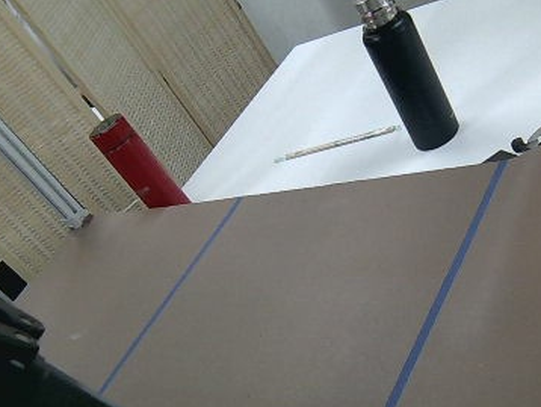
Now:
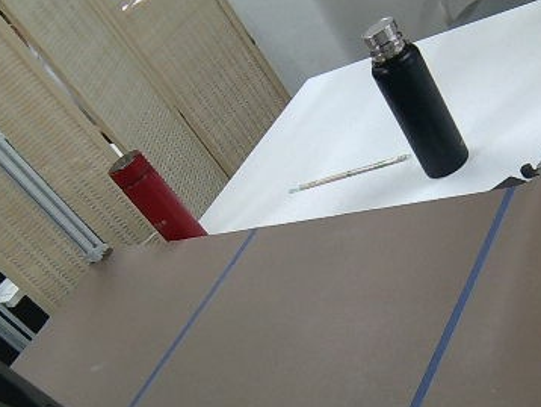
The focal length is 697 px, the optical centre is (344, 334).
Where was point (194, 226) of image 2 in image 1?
[177, 193]
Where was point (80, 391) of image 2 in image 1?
[59, 359]
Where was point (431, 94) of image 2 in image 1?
[422, 64]
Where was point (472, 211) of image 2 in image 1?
[462, 184]
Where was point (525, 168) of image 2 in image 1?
[516, 142]
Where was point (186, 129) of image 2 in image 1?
[169, 94]
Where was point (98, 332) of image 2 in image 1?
[78, 299]
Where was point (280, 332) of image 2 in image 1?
[265, 302]
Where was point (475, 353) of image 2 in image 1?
[463, 327]
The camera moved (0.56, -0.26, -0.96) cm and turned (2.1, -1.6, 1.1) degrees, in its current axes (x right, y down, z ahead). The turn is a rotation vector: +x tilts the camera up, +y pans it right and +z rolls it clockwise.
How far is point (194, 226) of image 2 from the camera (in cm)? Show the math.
Match in image 1: (177, 193)
Lens distortion: small
Corrected for the turn = (177, 193) rotated by (-2.1, 1.6, -1.1) degrees = (196, 223)
Shift in y = 223 - 226 = -3 px, too small to triangulate
Depth by eye ~ 119.5 cm
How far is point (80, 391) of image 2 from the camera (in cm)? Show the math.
Match in image 1: (59, 359)
Lens distortion: small
Corrected for the turn = (59, 359) rotated by (-2.1, 1.6, -1.1) degrees = (82, 389)
Shift in x = 82 - 80 = 2 px, too small to triangulate
Depth by eye ~ 94.2 cm
